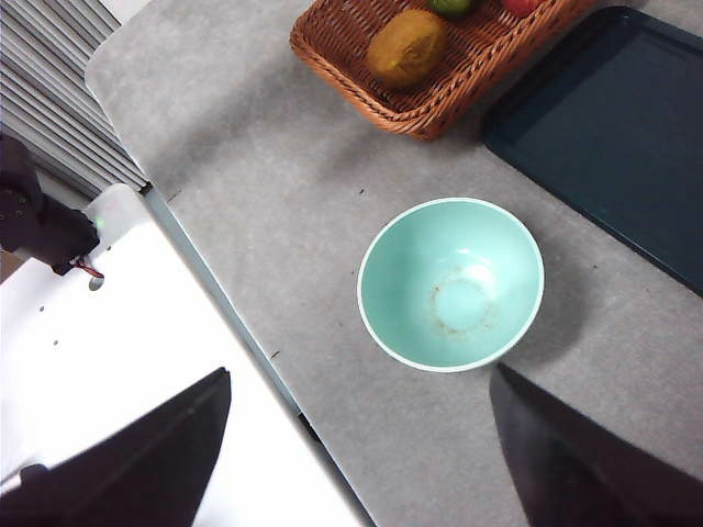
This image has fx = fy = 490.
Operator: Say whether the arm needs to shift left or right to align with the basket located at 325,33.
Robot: Left, as far as I can tell.
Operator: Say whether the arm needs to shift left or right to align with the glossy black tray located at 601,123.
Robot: Right, as far as I can tell.
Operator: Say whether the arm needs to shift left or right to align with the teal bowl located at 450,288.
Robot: Right, as far as I can tell.
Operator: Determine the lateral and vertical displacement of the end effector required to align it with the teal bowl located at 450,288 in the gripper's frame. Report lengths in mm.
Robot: It's 68 mm right and 81 mm down in the gripper's frame.
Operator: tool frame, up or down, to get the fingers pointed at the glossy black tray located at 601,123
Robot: Move the gripper up.
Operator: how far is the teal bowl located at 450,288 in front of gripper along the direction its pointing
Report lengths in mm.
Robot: About 237 mm.
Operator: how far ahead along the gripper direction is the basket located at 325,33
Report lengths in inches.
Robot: Approximately 16.5 in.
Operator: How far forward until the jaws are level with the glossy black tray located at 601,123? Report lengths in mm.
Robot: 287 mm from the fingertips.
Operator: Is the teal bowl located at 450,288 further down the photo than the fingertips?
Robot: No.
